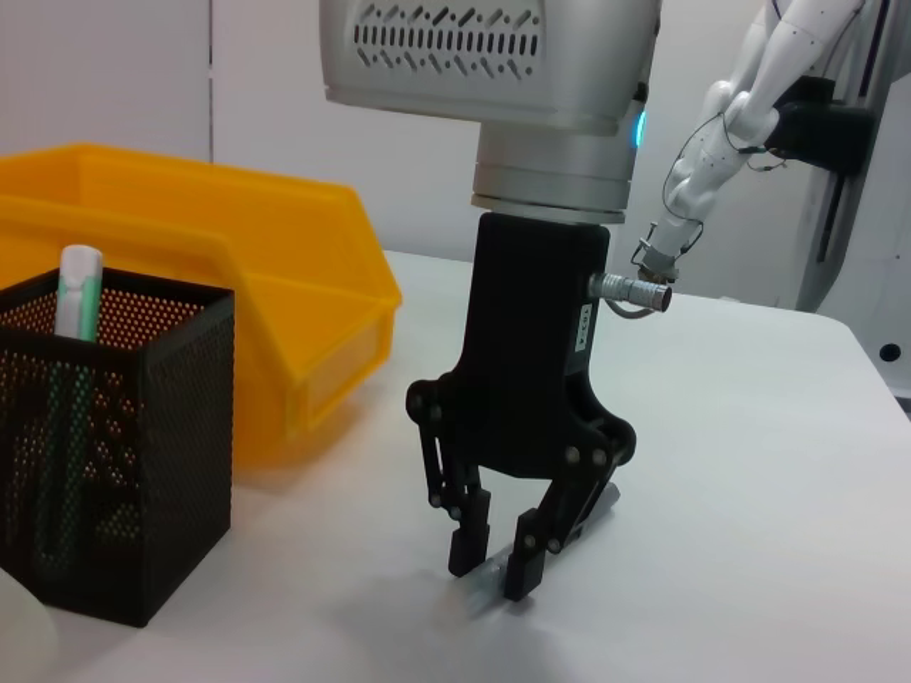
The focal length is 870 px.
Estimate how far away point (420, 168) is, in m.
0.826
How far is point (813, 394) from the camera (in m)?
0.584
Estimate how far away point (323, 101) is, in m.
0.817
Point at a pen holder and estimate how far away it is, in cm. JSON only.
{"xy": [118, 423], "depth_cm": 28.8}
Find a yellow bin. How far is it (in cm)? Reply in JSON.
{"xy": [289, 242], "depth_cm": 50.5}
